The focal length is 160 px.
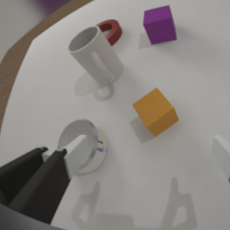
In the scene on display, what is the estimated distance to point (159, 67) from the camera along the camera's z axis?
0.912 feet

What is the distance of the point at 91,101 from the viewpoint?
1.060 ft

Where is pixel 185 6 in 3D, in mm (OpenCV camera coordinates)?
(168, -278, 326)

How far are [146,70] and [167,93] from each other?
0.220 ft

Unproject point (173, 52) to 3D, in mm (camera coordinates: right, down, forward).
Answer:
(108, -118, 278)

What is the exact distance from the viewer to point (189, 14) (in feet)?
0.999

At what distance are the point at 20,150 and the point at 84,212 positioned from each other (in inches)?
9.96

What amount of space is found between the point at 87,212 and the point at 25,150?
234 millimetres

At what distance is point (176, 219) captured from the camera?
16.8cm

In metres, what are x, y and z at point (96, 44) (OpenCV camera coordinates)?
(-0.032, -0.111, 0.245)

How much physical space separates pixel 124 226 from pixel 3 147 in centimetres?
43.5

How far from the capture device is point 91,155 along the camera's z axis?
22.9 centimetres

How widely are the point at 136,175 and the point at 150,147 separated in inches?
1.75

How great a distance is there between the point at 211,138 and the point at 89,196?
202 millimetres

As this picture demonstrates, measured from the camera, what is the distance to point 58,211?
10.04 inches

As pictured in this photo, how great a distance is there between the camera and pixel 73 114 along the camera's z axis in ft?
1.093

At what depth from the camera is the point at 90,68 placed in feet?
0.915

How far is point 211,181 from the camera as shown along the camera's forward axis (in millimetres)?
167
